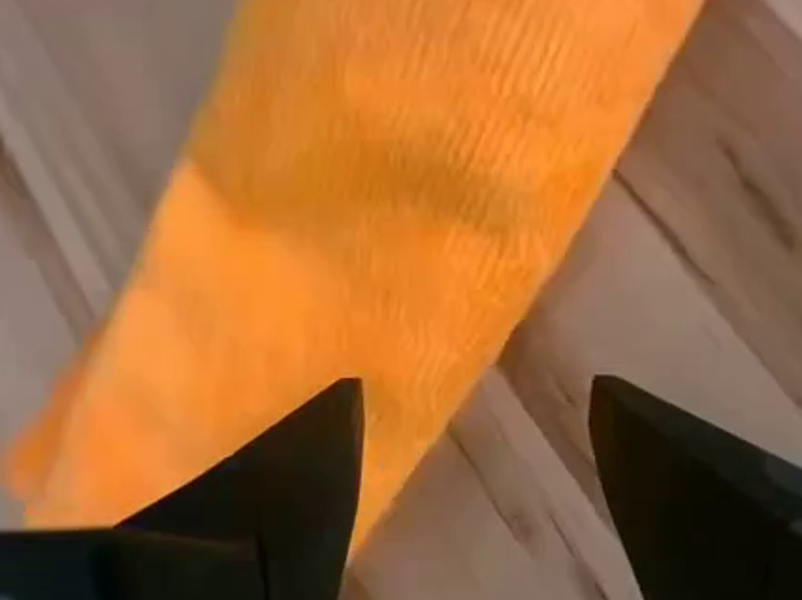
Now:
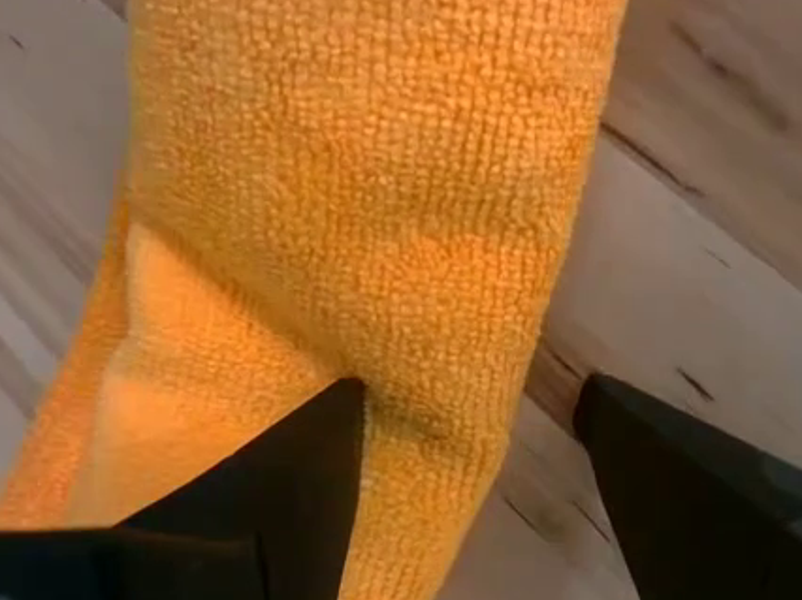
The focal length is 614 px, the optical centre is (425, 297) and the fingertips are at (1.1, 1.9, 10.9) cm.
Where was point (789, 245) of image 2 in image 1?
[780, 344]
